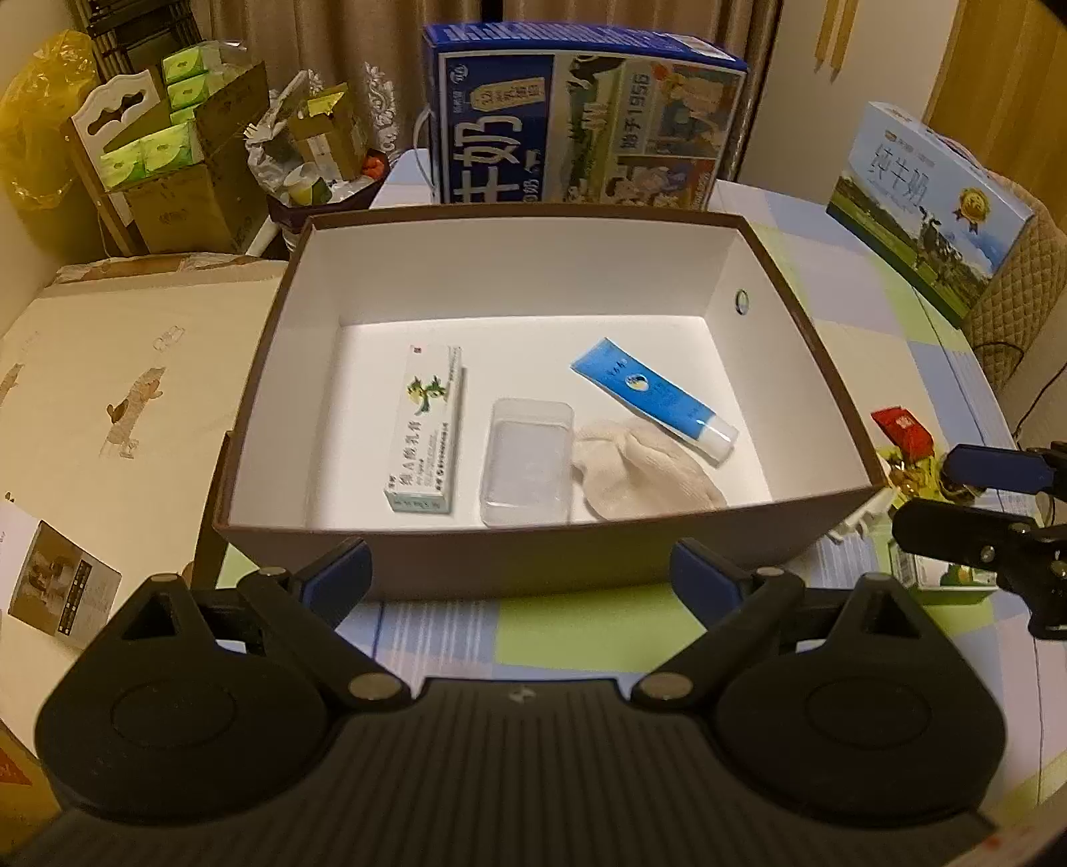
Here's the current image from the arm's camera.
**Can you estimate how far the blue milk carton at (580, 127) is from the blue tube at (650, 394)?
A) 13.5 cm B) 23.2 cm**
B)

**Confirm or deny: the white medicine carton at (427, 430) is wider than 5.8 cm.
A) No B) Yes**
A)

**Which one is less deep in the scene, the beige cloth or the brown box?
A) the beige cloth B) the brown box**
B)

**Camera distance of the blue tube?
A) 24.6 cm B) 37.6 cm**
B)

